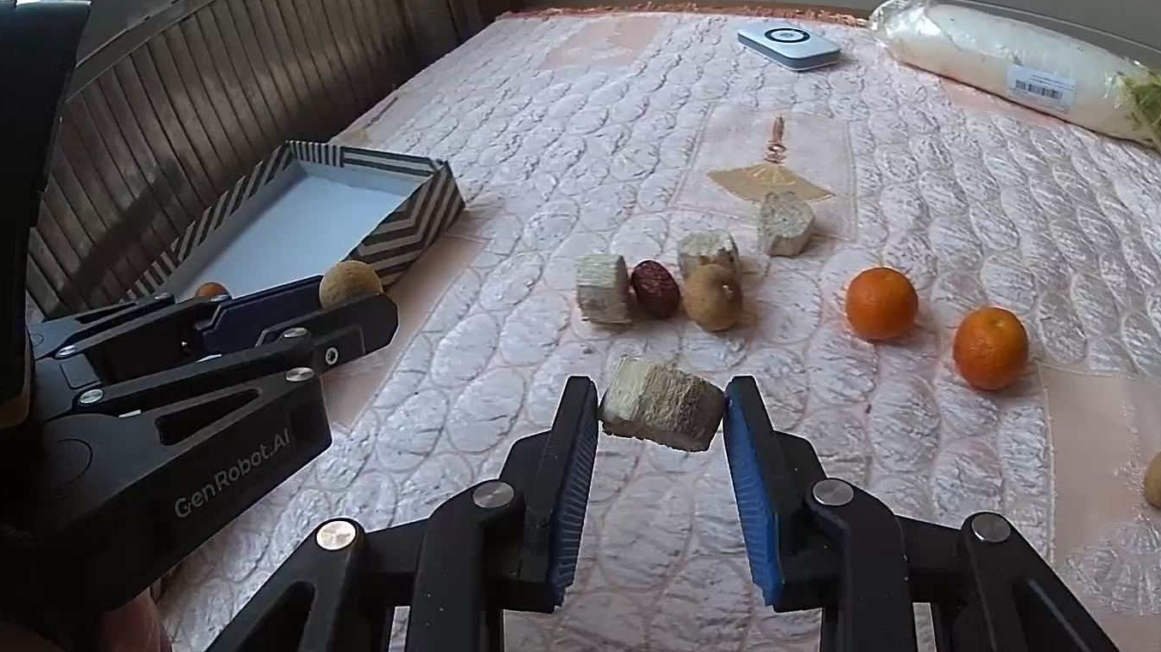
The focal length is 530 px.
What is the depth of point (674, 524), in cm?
16.7
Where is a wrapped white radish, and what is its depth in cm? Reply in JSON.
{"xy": [1024, 77], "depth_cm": 32.1}
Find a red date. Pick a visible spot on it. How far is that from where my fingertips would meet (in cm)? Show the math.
Where the fingertips would meet: pixel (654, 405), depth ≈ 12.9 cm
Red date: pixel (656, 288), depth ≈ 23.4 cm
Ahead = object depth - fingertip depth = 23.4 - 12.9 = 10.5 cm
Right of the fingertips ≈ 0.2 cm
Down from the fingertips ≈ -2.4 cm
Total distance = sqrt(ahead^2 + right^2 + down^2) = sqrt(10.5^2 + 0.2^2 + (-2.4)^2) = 10.8 cm
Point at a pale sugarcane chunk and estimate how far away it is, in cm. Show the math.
Position in the image: (662, 402)
Edge pixels: (605, 391), (721, 417)
Size in pixels = sqrt((721 - 605)^2 + (417 - 391)^2) = 119 px
Physical size ≈ 2.6 cm
Depth = focal length * physical size / size in pixels = 530 * 2.6 / 119 = 11.6 cm
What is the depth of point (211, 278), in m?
0.305
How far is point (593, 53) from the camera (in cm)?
49.3
